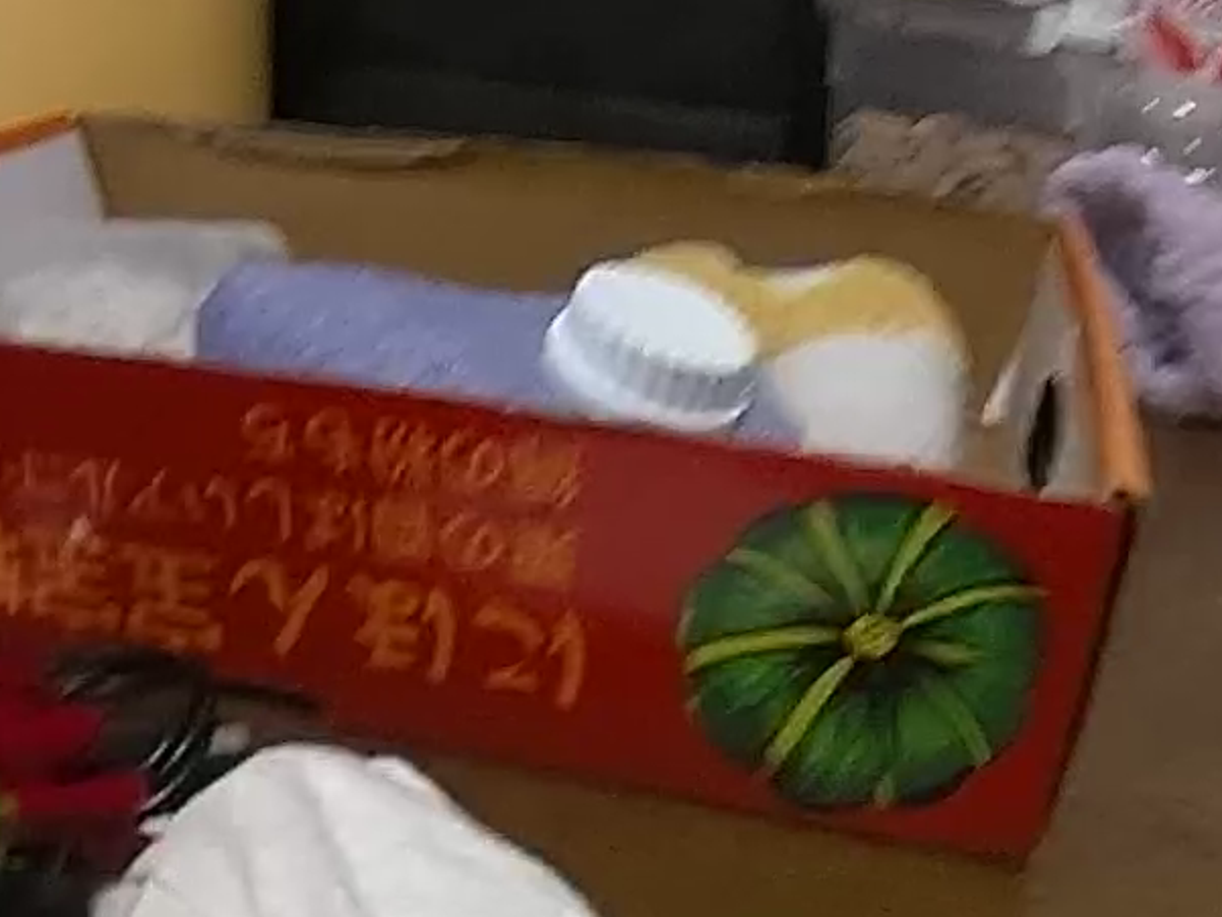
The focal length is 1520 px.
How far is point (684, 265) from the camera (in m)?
0.385
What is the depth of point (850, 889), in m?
0.248
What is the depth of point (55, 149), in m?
0.458
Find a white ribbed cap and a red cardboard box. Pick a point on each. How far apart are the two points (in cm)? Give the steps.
White ribbed cap: at (639, 340), depth ~ 27.5 cm
Red cardboard box: at (728, 625), depth ~ 24.4 cm
Difference across the image ~ 5.5 cm
Depth difference = 27.5 - 24.4 = 3.1 cm
Total distance = sqrt(difference across the image**2 + depth difference**2) = sqrt(5.5**2 + 3.1**2) = 6.3 cm
